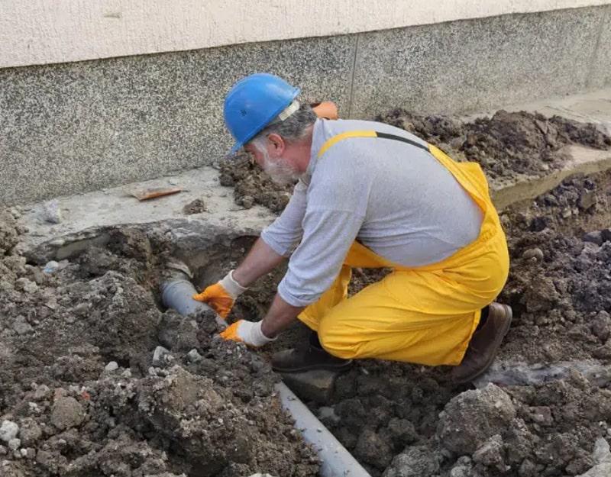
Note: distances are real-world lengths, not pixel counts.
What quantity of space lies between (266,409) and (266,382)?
0.54ft

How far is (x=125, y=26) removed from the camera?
405cm

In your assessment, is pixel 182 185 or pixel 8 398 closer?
pixel 8 398

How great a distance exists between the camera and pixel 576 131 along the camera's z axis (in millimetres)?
5645

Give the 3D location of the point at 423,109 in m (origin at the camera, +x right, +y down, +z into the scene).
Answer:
(0.95, -1.04, 5.79)

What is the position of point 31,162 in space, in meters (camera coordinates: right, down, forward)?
(-1.56, -0.44, 4.09)

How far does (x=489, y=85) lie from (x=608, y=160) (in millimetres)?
1236

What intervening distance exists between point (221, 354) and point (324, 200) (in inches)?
35.2

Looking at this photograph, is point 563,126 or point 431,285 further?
point 563,126

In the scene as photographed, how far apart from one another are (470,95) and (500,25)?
1.95ft

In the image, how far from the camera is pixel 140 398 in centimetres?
270

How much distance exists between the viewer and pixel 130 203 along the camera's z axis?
423 cm

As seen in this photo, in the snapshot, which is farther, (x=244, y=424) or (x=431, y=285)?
(x=431, y=285)

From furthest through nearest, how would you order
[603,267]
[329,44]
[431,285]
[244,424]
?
[329,44] > [603,267] > [431,285] > [244,424]

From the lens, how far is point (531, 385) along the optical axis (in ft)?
11.1

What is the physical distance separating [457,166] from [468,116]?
2.83 m

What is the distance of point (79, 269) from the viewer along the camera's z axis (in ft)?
12.2

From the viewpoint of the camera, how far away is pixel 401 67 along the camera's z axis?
545 cm

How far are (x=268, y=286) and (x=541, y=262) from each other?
1.58m

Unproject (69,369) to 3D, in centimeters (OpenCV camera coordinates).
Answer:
(-99, 55, 302)

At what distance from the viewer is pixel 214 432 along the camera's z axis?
8.80 feet

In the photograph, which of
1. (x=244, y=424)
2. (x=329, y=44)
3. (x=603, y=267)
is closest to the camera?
(x=244, y=424)

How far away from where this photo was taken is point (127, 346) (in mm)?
3346
